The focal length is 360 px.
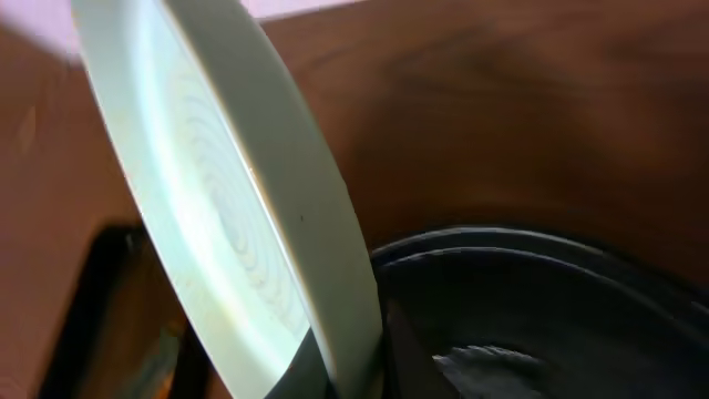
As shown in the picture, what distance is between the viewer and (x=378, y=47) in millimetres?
377

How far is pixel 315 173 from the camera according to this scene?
0.069m

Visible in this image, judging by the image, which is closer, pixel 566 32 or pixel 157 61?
pixel 157 61

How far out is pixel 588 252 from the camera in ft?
0.738

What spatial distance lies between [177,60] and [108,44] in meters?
0.031

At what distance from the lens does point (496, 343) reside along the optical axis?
238 mm

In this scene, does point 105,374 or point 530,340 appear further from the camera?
point 105,374

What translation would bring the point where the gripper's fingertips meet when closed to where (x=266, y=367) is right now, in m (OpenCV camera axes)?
(-0.040, 0.045, 0.074)

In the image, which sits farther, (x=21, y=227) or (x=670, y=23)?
(x=21, y=227)

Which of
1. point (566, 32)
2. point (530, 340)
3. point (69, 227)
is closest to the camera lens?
point (530, 340)

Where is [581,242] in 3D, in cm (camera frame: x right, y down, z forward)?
(14.6, 2.8, 22.7)

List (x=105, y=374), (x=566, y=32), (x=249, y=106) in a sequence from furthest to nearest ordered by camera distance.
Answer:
(x=105, y=374) → (x=566, y=32) → (x=249, y=106)

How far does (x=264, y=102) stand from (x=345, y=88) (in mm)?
327

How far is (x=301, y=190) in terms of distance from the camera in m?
0.065

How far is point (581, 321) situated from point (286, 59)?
390 mm

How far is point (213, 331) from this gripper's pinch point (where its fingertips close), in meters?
0.122

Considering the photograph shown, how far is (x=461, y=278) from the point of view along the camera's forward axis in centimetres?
26.0

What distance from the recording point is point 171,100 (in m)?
0.162

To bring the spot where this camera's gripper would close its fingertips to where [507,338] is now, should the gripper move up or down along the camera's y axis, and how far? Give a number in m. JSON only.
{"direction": "down", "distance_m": 0.058}

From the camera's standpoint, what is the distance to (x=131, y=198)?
1.518 feet

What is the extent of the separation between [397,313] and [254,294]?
0.105 m

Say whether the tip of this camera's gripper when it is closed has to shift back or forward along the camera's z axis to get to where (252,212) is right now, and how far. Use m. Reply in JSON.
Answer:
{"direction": "forward", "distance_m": 0.057}

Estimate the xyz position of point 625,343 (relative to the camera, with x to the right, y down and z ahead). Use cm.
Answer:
(16.2, 8.6, 21.0)

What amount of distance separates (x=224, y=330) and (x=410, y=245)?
0.147 meters

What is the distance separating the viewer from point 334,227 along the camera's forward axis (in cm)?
7.0

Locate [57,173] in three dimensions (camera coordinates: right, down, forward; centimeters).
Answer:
(-46.8, -3.9, 56.7)

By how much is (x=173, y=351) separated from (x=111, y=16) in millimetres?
281
